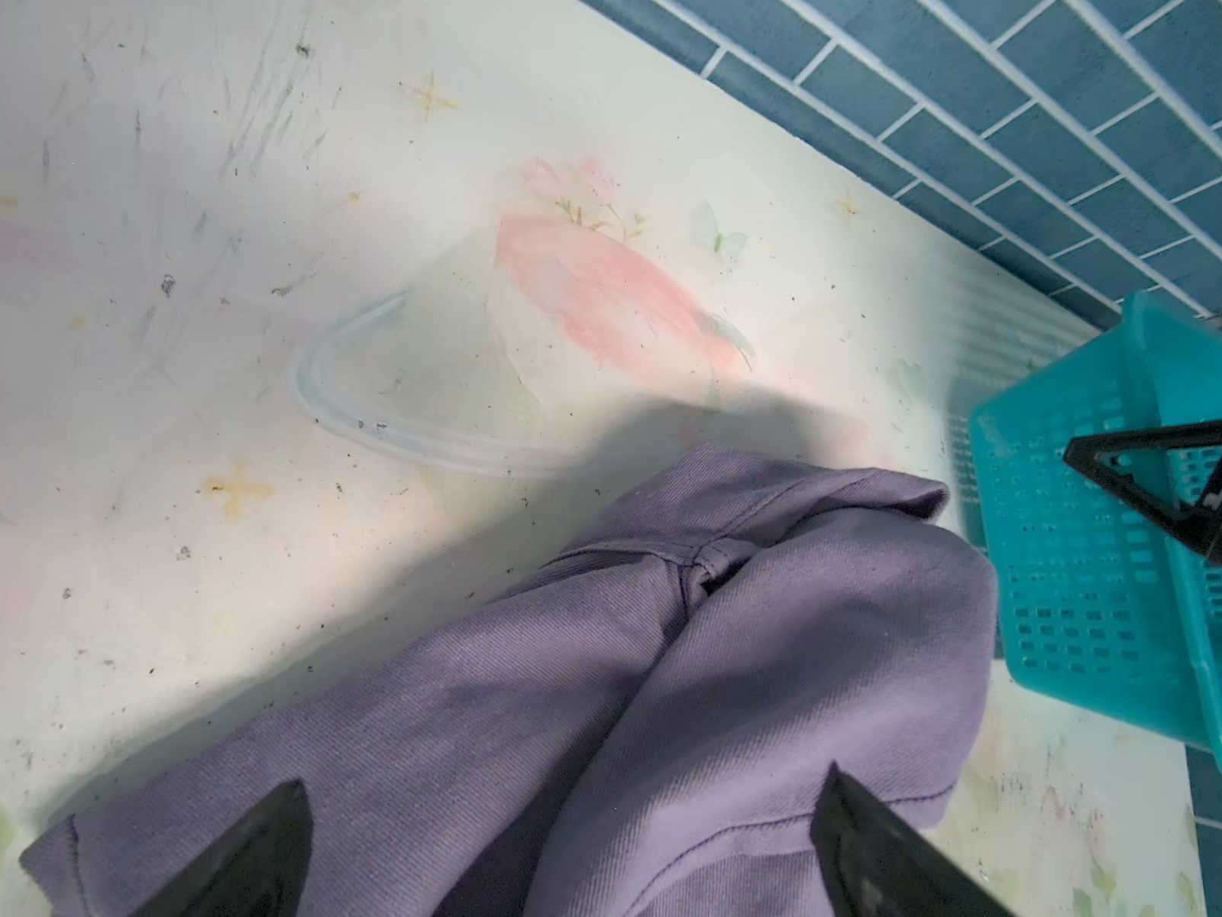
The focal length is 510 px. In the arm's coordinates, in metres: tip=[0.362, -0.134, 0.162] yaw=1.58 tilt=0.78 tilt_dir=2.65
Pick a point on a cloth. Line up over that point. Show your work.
Cloth: at (640, 713)
Going straight down, the gripper lands at: (447, 679)
Gap right in the picture ≈ 0.062 m
Gap up in the picture ≈ -0.011 m
Picture right, in the arm's axes = (cos(yaw), sin(yaw)) = (cos(1.58), sin(1.58)) = (-0.009, 1.000)
Picture up, in the arm's axes = (-sin(yaw), cos(yaw)) = (-1.000, -0.009)
Move = gap right × picture right + gap up × picture up = 0.062 × (-0.009, 1.000) + (-0.011) × (-1.000, -0.009) = (0.010, 0.062) m
Target = tip + move = (0.362, -0.134) + (0.010, 0.062) = (0.372, -0.072) m
Distance to move = √(0.010² + 0.062²) = 0.063 m
Lined up before moving (within 0.02 m)? 0.063 ≥ 0.02, so no
